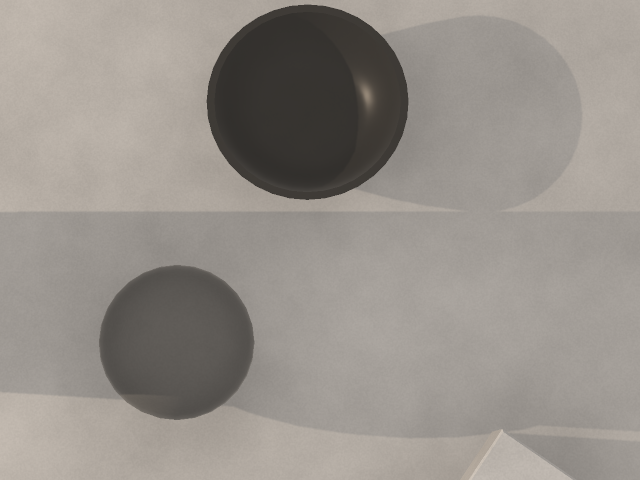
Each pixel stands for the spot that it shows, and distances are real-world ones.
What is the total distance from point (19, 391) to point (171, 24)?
158 millimetres

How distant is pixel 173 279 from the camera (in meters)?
0.488

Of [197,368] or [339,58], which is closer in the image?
[197,368]

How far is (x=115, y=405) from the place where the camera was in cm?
52.8

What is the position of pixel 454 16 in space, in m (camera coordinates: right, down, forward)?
(0.055, -0.091, 0.554)

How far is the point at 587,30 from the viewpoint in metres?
0.553

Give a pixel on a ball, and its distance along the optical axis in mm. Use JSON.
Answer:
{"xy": [176, 342], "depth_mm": 475}

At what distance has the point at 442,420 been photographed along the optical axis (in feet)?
1.727

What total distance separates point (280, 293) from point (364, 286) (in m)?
0.033

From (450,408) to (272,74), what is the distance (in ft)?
0.489

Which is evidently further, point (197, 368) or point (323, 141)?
point (323, 141)

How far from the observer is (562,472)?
0.491 meters

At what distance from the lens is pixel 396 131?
0.521 meters

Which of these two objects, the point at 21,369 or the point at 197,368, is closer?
the point at 197,368

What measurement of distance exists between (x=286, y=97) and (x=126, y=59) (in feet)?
0.220

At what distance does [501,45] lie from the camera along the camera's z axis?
552 millimetres

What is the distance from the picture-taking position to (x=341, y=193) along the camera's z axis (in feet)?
1.695

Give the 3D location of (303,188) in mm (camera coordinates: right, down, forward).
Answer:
(-6, -20, 524)
